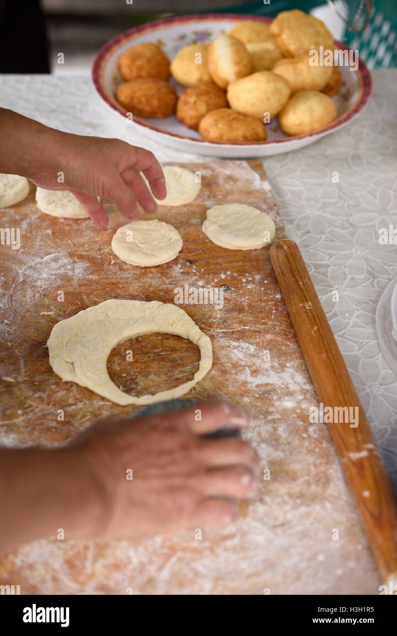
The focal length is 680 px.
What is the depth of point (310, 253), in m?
0.882
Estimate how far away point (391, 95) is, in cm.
115.1
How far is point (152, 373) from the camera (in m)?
0.740
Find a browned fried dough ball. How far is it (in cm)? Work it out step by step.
Position in the image: (231, 126)
Endpoints: (199, 124), (265, 130)
Span in the image = sqrt((265 - 199)**2 + (130 - 124)**2) = 66 px
True span ~ 9.4 cm
Distance = focal length * true span / span in the image = 680 * 9.4 / 66 = 96.8 cm
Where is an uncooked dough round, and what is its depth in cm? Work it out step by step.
Position in the image: (112, 329)
Endpoints: (48, 350), (207, 337)
Span in the image = sqrt((207 - 48)**2 + (350 - 337)**2) = 160 px
True span ~ 17.7 cm
Distance = focal length * true span / span in the image = 680 * 17.7 / 160 = 75.2 cm
